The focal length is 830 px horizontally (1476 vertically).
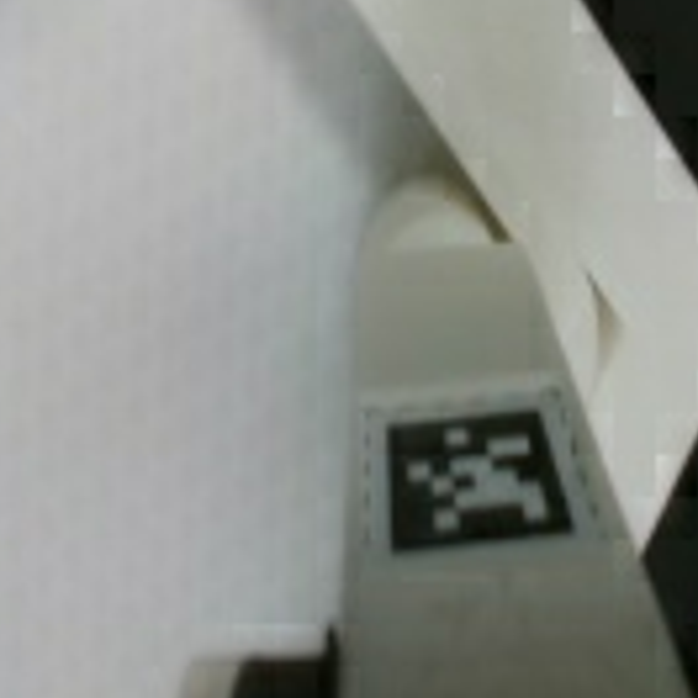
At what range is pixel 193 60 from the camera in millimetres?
174

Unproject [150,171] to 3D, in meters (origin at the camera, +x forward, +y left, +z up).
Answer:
(0.177, 0.040, 0.021)

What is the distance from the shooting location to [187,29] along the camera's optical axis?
17.3cm

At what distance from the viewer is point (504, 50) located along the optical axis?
149 millimetres

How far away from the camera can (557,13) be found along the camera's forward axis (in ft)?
0.484

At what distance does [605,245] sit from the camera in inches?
6.06

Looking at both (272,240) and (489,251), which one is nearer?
(489,251)

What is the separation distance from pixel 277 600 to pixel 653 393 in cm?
8.6

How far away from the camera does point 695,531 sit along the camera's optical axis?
0.634 feet

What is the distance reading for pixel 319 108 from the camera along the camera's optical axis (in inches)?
6.89

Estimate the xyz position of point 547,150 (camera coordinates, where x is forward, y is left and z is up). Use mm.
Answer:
(151, -37, 21)

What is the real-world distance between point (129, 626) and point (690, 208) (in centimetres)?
12.9

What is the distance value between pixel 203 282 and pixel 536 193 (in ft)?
0.235

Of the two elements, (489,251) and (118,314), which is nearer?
(489,251)

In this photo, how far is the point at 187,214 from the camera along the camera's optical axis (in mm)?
179

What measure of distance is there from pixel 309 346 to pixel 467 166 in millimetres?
47

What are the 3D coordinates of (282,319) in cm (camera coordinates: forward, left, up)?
(18.2, 1.4, 0.4)

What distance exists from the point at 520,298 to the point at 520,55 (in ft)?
0.158

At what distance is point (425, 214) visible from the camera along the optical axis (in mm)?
164

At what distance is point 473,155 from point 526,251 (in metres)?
0.014

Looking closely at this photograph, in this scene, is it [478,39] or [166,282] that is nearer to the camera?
[478,39]
